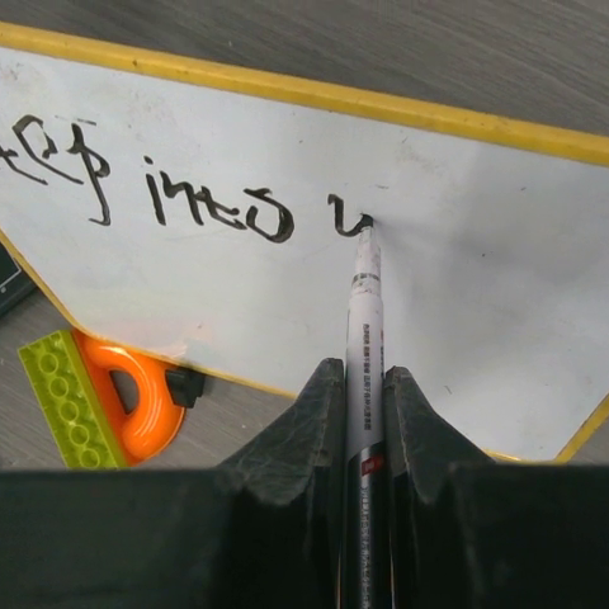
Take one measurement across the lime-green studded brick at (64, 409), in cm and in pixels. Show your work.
Physical size ≈ 3.5 cm
Opposite edges: (46, 418), (96, 396)
Size in the image = √((96 - 46)² + (418 - 396)²) = 55 px
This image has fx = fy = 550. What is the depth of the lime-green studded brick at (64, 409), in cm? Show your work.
Distance = focal length · physical size / size in the image = 550 · 3.5 / 55 = 35.0 cm
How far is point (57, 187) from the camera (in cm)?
22.7
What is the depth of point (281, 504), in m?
0.05
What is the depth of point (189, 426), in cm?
35.8
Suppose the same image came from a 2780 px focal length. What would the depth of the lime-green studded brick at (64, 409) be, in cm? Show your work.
Distance = focal length · physical size / size in the image = 2780 · 3.5 / 55 = 176.9 cm
